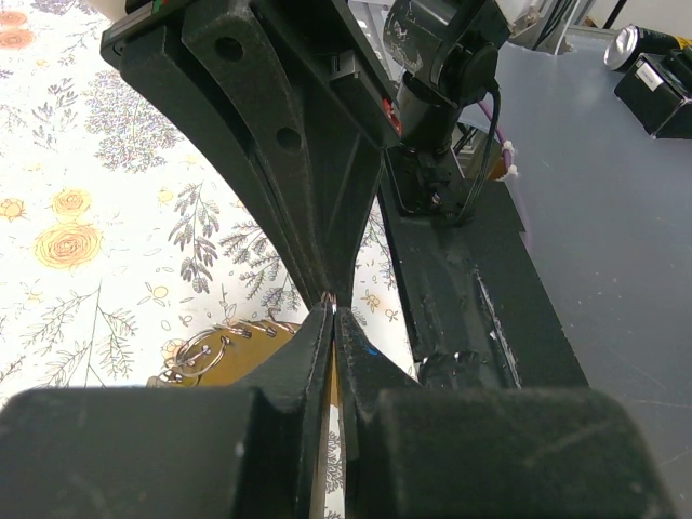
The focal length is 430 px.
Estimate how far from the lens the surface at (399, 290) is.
Roughly 32 cm
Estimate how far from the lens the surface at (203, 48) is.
Roughly 12 cm
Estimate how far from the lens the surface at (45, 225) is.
Roughly 30 cm
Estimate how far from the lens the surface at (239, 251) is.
Roughly 31 cm
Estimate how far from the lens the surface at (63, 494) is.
Roughly 3 cm
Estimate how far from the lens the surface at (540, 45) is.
Roughly 60 cm
